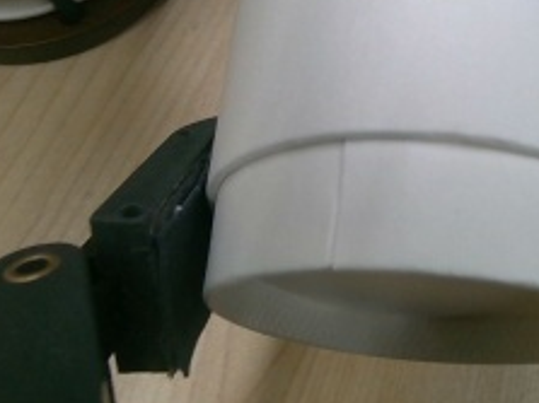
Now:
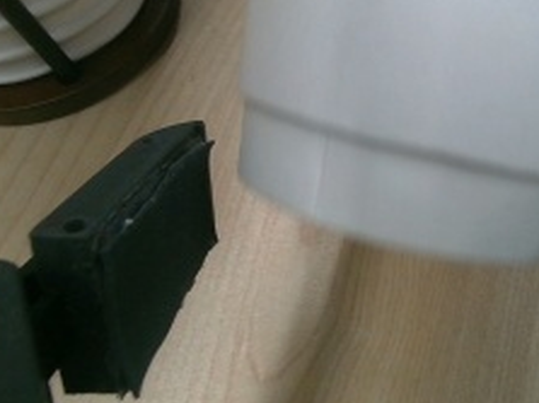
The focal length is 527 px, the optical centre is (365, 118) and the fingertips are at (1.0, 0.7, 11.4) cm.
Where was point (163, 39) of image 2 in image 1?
out of view
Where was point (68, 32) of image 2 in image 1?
out of view
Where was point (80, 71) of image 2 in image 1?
[83, 12]
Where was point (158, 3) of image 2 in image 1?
out of view
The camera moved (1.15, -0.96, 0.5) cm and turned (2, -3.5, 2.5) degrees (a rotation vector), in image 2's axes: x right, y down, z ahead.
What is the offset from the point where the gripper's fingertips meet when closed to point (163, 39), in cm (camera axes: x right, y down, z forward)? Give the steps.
In image 1: out of view, so can't triangulate
Depth ~ 20.1 cm
Right of the camera = (x - centre x) * depth / focal length = (163 - 365) * 20.1 / 527 = -7.7 cm
Down from the camera = (y - centre y) * depth / focal length = (39 - 118) * 20.1 / 527 = -3.0 cm
Offset = (right, down, depth) - fingertips = (-7.7, -3.0, 20.1) - (1.0, 0.7, 11.4) = (-8.7, -3.7, 8.7) cm
Between the fingers? no
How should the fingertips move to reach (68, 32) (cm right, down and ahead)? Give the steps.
In image 1: out of view, so can't triangulate
Depth ~ 17.0 cm
Right of the camera = (x - centre x) * depth / focal length = (68 - 365) * 17.0 / 527 = -9.6 cm
Down from the camera = (y - centre y) * depth / focal length = (32 - 118) * 17.0 / 527 = -2.8 cm
Offset = (right, down, depth) - fingertips = (-9.6, -2.8, 17.0) - (1.0, 0.7, 11.4) = (-10.6, -3.5, 5.6) cm
Between the fingers? no
